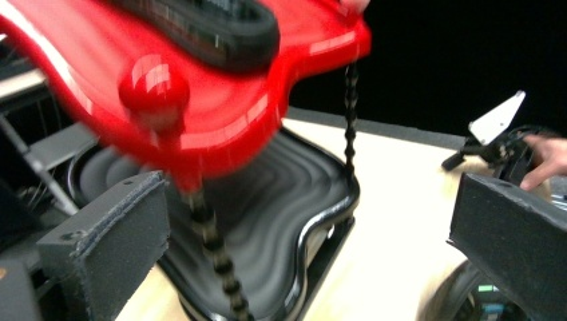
1. Does the camera see the black tray at pixel x=268, y=214 from a shorter distance than the red tray at pixel x=221, y=94?
no
2. From the camera's point of view, which is nearer: pixel x=459, y=131 or pixel x=202, y=99? Tell me briefly.
Pixel x=202, y=99 is closer to the camera.
3. Compare the depth of pixel x=503, y=70 and pixel x=474, y=139; which is closer to the camera? Tell me briefly.
Pixel x=474, y=139 sits closer.
4. Which lies at the greater depth: pixel x=375, y=274 or pixel x=381, y=88? Tell me briefly.
My answer is pixel x=381, y=88.
